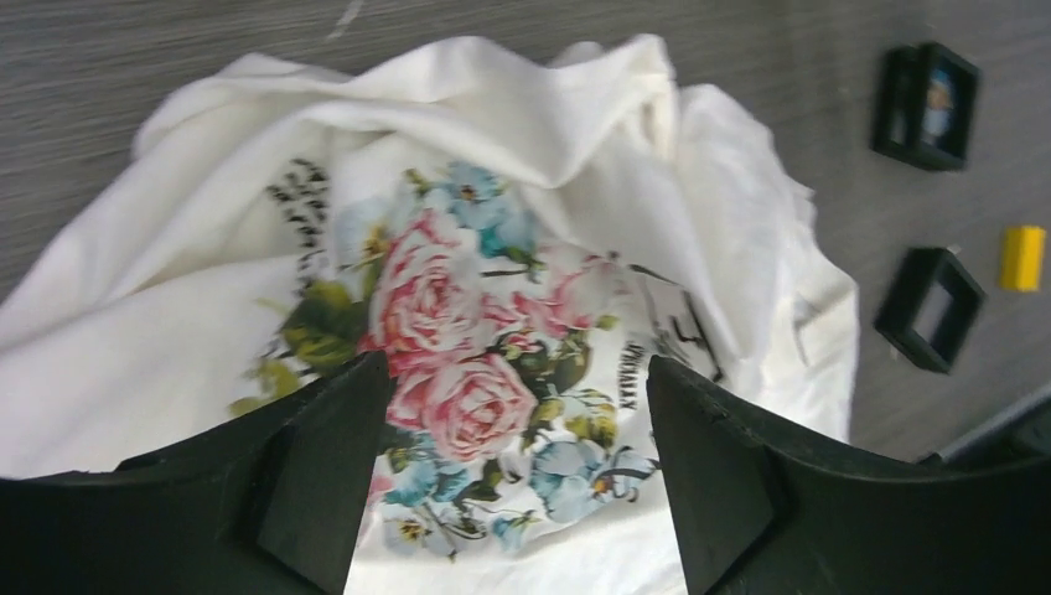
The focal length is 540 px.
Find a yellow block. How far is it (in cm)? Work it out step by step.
Location: (1023, 247)
Endpoints: (1018, 291), (1026, 225)
Size in the image = √((1026 - 1018)² + (291 - 225)²) = 66 px
True size ≈ 5.2 cm
Distance from the camera = focal length · true size / size in the image = 540 · 5.2 / 66 = 42.5 cm
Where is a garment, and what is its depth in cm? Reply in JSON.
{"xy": [476, 211], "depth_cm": 24.2}
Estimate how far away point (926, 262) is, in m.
0.377
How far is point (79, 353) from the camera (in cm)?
19.3
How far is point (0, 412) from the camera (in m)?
0.188
